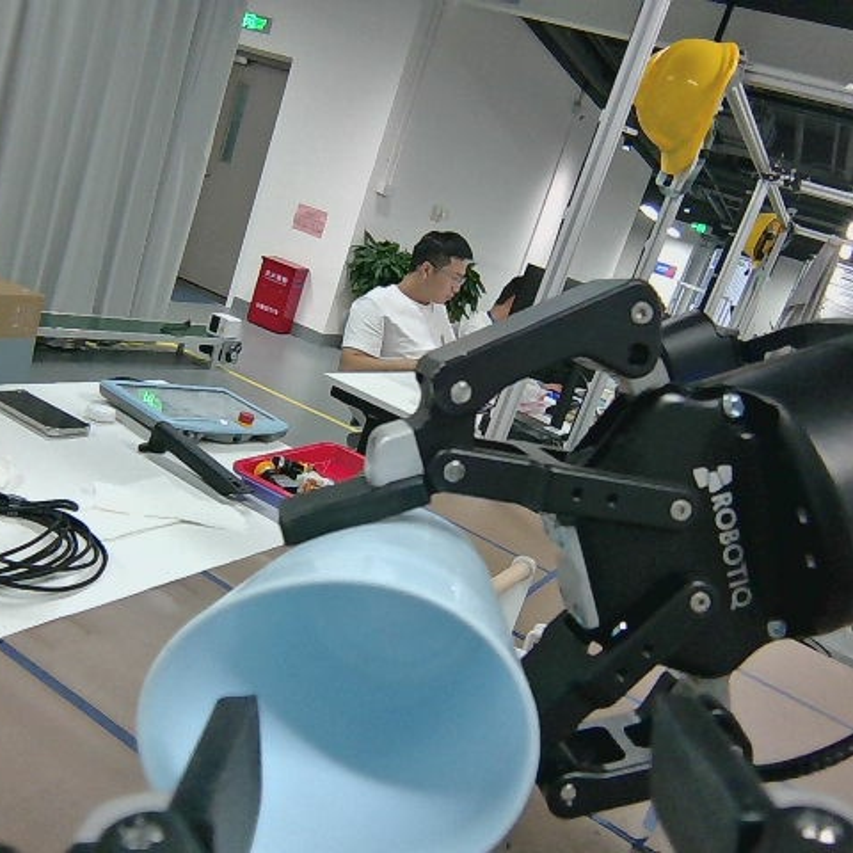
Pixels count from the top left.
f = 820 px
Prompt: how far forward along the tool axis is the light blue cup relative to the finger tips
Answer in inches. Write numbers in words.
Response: three inches

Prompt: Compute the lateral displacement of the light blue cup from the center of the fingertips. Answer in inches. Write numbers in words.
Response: left one inch

